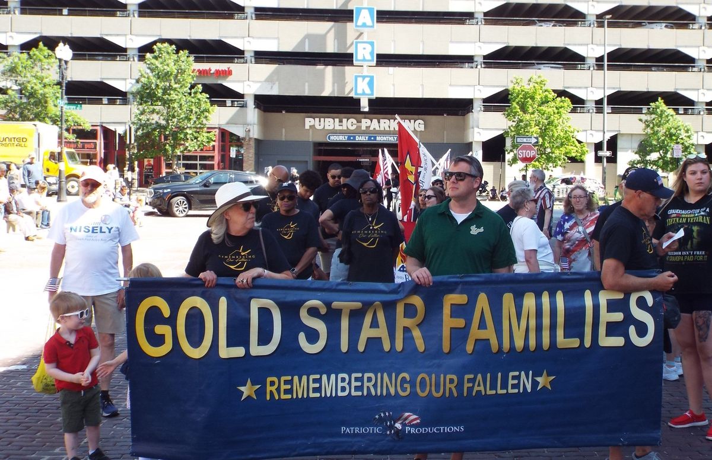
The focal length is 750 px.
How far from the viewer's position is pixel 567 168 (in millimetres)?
55094

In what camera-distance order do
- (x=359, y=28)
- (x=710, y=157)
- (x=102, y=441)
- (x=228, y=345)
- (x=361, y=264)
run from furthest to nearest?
1. (x=710, y=157)
2. (x=359, y=28)
3. (x=361, y=264)
4. (x=102, y=441)
5. (x=228, y=345)

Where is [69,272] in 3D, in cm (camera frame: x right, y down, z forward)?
(-229, 34, 600)

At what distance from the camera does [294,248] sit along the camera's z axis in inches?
271

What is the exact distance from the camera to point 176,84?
4447cm

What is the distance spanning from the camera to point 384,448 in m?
4.40

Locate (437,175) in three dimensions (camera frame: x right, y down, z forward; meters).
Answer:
(2.06, -1.37, 18.98)

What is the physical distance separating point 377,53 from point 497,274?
49.3m

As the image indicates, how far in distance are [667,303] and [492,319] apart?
115 centimetres

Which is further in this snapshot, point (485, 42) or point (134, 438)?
point (485, 42)

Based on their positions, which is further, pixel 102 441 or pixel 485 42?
pixel 485 42

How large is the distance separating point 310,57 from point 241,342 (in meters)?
50.5

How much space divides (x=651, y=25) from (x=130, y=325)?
56.1 m

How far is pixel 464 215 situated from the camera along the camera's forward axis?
4828mm

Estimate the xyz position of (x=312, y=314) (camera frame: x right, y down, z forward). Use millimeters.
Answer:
(-260, 503, 4473)

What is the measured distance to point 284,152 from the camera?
181 ft

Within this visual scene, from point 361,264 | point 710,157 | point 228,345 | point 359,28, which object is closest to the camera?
point 228,345

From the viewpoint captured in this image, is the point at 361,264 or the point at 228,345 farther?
the point at 361,264

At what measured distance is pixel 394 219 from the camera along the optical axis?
689 centimetres

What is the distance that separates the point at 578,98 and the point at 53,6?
37.8 meters

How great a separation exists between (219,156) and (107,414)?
47.7m

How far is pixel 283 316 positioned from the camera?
4.46m

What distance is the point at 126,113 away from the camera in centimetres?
5106
